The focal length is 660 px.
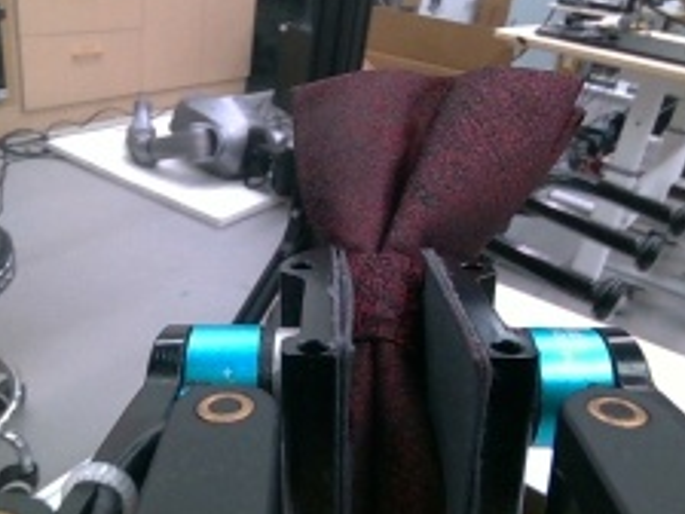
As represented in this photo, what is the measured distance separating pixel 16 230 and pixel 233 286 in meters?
0.649

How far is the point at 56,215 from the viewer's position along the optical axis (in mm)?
1945

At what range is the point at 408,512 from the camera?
0.292 ft

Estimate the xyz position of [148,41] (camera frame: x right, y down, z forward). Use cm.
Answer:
(-81.4, -90.2, 275.7)

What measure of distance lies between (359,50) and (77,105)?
1.744 m

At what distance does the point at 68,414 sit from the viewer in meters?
1.215

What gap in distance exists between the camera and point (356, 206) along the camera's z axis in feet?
0.417

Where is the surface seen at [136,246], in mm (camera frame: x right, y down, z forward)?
(-584, -30, 1850)

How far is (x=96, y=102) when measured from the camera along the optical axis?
2.659 meters

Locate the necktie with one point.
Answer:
(432, 139)

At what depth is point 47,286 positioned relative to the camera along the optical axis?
1.597 metres

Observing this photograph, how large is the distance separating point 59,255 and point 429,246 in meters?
1.789

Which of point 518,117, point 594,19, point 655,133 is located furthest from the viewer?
point 655,133

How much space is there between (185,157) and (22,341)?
1.017 metres

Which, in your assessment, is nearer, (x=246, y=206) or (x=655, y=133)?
(x=246, y=206)

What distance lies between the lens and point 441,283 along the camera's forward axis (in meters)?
0.096

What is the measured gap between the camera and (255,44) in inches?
129.79

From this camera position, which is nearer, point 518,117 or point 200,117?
point 518,117
